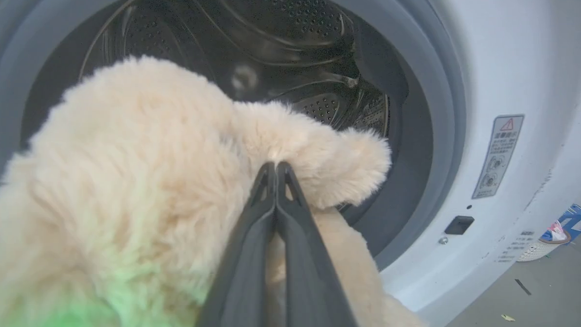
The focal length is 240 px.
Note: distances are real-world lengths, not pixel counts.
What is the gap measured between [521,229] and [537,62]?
0.161 m

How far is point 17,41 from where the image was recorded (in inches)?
4.39

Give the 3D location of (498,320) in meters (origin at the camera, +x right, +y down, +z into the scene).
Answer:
(0.654, 0.497, 0.746)

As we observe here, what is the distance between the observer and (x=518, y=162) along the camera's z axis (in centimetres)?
20.3

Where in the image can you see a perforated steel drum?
(277,15)

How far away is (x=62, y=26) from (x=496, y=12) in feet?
0.793

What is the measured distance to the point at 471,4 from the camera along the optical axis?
0.132 metres

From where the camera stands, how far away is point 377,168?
0.137 meters

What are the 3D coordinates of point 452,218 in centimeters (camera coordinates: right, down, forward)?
(15.8, 5.3, 23.6)

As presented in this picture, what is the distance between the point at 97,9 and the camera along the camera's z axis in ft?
0.359

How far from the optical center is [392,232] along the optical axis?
240mm

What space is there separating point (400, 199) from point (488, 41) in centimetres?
14.5

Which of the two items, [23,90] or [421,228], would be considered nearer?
[23,90]

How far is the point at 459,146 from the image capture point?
185 millimetres

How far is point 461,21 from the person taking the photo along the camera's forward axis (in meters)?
0.137

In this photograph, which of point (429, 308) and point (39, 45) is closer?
point (39, 45)

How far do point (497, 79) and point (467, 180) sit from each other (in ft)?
0.292
